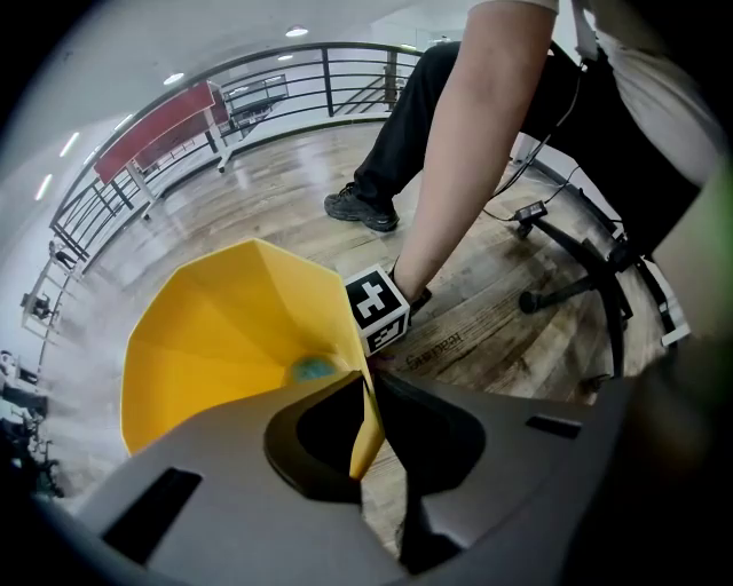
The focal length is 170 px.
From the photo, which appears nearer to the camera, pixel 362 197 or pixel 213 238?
pixel 362 197

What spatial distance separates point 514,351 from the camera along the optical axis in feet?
1.11

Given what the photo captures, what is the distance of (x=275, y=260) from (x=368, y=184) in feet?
1.38

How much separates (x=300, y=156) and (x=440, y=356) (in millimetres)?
1423

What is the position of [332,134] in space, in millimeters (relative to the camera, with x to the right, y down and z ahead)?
(-334, -1489, 1332)

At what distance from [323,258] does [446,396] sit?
48.1cm

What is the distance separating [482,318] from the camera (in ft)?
1.27

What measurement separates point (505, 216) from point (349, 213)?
672 millimetres

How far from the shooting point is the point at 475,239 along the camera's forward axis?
1.741 feet

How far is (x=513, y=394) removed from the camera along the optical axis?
0.29 meters

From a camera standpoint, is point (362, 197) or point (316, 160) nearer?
point (362, 197)

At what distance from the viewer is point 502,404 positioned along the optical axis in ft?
0.15

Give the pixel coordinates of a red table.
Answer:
(159, 125)

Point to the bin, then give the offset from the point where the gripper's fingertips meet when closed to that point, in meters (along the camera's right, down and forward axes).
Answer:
(218,342), offset (-0.181, 0.010, 0.050)

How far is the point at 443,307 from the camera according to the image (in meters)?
0.41

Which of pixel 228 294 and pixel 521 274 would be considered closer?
pixel 228 294

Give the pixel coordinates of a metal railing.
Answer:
(328,82)

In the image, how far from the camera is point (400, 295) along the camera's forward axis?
0.666 feet

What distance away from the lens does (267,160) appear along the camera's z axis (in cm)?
103.1

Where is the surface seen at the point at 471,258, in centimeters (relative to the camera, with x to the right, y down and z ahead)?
(32.2, -9.3, 48.7)
